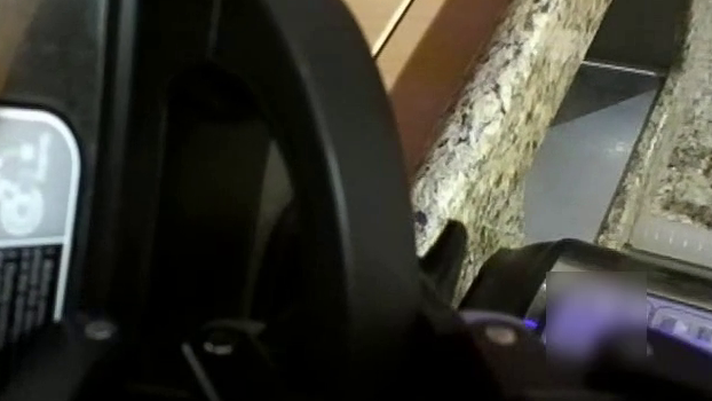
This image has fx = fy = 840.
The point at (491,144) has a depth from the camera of 50.2 cm.
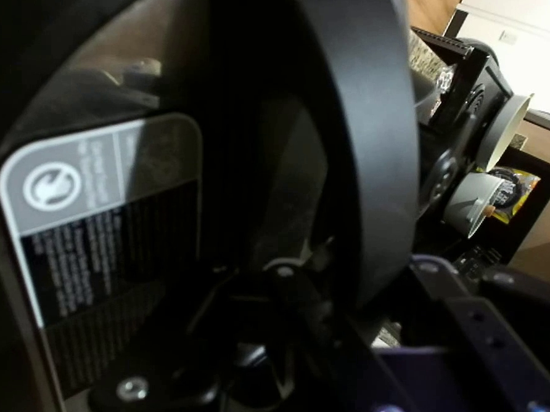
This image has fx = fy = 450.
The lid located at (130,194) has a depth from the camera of 10.7 cm.
